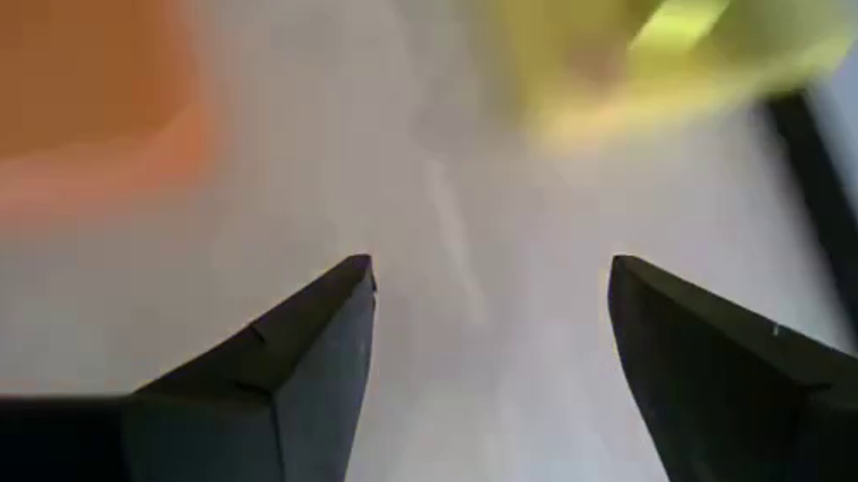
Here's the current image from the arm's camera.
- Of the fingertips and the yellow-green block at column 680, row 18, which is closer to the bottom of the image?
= the fingertips
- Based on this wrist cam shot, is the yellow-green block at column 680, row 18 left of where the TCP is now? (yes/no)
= no
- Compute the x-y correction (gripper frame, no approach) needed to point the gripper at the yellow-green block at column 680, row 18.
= right by 10.1 centimeters; up by 4.3 centimeters
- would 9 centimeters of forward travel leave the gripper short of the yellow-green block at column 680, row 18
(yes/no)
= yes
